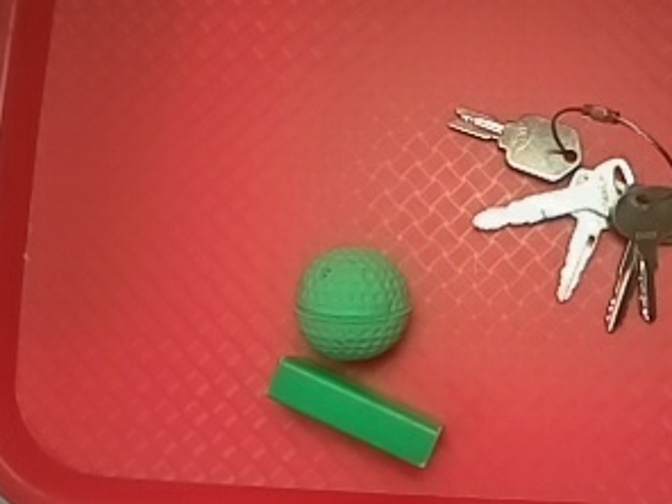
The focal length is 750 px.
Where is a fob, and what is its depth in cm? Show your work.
Location: (654, 214)
Opposite edges: (608, 330), (665, 186)
Span in the image = √((665 − 608)² + (330 − 186)²) = 155 px
True span ≈ 6.5 cm
Distance = focal length × true span / span in the image = 750 × 6.5 / 155 = 31.5 cm
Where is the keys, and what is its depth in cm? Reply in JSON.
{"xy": [584, 200], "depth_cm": 31.5}
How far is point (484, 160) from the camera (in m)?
0.323
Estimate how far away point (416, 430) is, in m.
0.291
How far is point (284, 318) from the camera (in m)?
0.320
